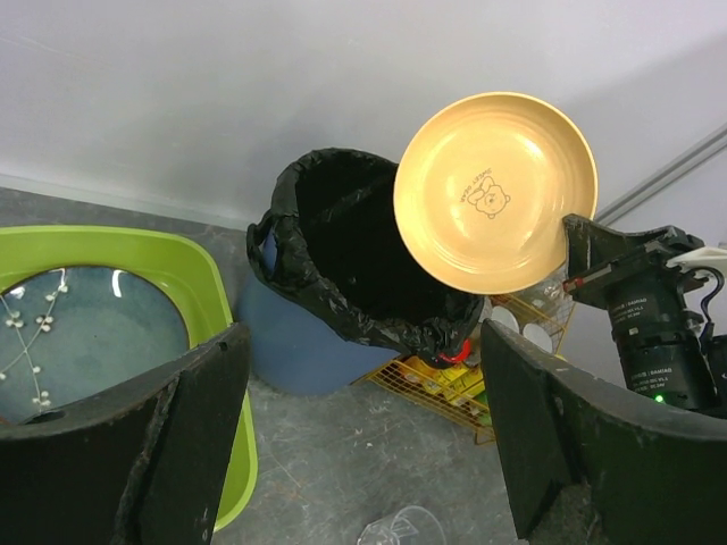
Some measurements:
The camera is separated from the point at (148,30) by 47.3 centimetres.
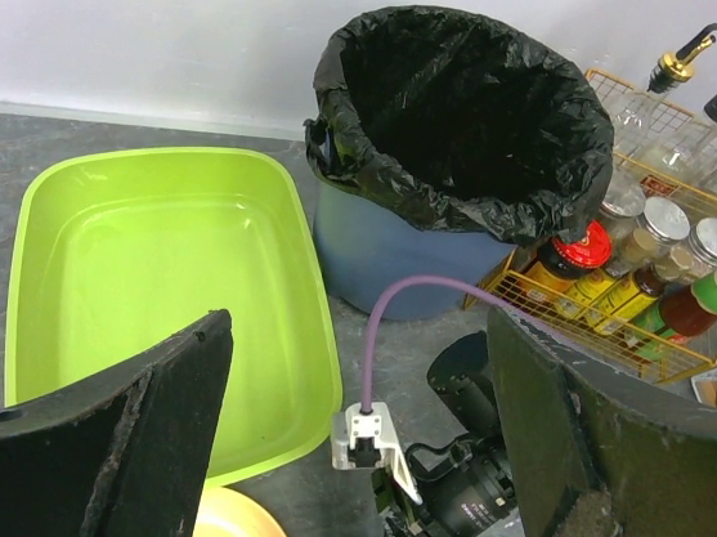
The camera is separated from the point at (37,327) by 47.9 centimetres.
